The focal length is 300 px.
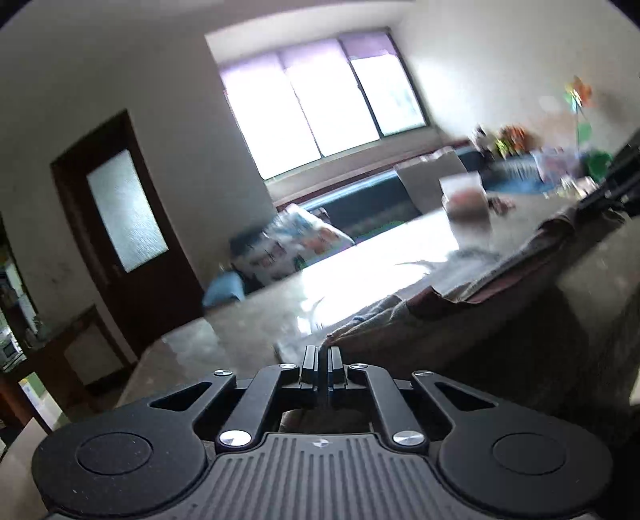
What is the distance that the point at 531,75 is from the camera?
1.406 meters

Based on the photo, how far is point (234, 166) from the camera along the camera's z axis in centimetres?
202.6

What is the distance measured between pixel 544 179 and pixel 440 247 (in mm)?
1810

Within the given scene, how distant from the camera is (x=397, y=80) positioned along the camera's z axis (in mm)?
2756

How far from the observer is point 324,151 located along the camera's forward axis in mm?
2831

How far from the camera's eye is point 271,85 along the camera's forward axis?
250.7 centimetres

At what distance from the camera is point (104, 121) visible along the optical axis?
1.604m

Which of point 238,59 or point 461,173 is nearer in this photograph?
point 461,173

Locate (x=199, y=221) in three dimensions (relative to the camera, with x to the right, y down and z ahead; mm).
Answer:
(-923, -445, 2048)

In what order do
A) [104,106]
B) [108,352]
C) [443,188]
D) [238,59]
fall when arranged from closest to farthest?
1. [443,188]
2. [104,106]
3. [108,352]
4. [238,59]

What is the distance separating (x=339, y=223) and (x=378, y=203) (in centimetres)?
34.8

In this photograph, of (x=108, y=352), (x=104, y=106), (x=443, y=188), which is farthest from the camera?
(x=108, y=352)

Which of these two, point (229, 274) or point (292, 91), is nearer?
point (229, 274)

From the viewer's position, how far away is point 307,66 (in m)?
2.520

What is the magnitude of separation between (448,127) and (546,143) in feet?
4.106

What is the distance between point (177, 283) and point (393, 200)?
185.9 cm

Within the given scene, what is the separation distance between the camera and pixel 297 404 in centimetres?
10.1

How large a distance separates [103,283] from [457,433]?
8.910 ft

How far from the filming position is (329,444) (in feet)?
0.197

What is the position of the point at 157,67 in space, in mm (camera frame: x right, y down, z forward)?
(-1310, -1686, 1617)

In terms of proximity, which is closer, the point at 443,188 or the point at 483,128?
the point at 443,188

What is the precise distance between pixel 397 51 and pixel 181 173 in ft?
9.017

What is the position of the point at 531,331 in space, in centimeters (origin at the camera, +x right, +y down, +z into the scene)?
(24.6, 5.9, 28.4)
